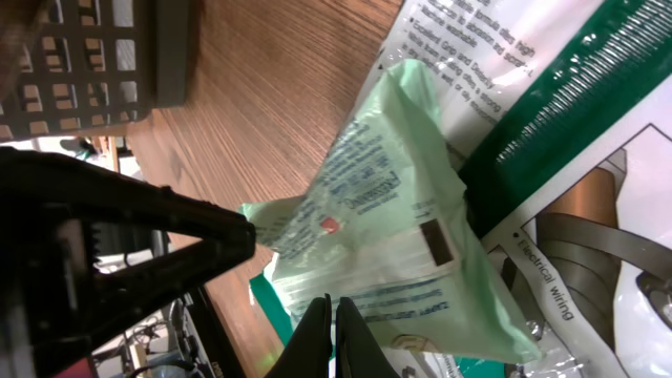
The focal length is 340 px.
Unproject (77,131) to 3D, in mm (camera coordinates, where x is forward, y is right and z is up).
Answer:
(298, -226, 50)

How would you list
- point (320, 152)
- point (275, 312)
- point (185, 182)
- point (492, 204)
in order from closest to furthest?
point (492, 204), point (320, 152), point (275, 312), point (185, 182)

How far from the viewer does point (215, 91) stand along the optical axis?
0.908 feet

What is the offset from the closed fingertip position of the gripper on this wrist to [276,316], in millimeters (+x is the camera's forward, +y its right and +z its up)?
(122, -36, -47)

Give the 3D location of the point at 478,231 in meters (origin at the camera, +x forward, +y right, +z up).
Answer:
(0.106, 0.046, -0.014)

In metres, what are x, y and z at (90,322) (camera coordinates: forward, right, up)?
(0.111, -0.080, -0.044)

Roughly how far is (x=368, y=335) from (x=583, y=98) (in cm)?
7.4

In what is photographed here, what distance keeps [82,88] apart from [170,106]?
77mm

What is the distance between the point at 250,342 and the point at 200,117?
21.8 cm

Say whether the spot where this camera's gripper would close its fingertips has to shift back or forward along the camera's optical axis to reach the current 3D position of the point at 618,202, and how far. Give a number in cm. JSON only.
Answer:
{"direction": "back", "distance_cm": 1.9}

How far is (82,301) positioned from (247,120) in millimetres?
158

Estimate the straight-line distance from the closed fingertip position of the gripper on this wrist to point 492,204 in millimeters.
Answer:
57

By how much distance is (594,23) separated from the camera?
77 mm

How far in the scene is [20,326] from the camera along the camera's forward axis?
98mm

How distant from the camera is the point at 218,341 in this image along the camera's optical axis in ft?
1.221

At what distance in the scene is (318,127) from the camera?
0.177m

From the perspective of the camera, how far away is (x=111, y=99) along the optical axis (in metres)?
0.293

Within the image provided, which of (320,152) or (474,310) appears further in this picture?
(320,152)

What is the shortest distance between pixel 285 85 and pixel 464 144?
121mm

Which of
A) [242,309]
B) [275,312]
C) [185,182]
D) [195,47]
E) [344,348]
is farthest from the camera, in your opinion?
[185,182]

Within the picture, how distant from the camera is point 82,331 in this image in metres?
0.109

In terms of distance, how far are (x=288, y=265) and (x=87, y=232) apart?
0.215 ft

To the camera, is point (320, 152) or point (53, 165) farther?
point (320, 152)

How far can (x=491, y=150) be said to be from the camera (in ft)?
0.326

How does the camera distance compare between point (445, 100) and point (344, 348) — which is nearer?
point (344, 348)

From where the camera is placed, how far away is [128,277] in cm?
12.4

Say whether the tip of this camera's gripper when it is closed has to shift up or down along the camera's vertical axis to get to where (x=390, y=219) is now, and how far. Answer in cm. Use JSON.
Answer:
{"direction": "up", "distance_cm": 2.7}
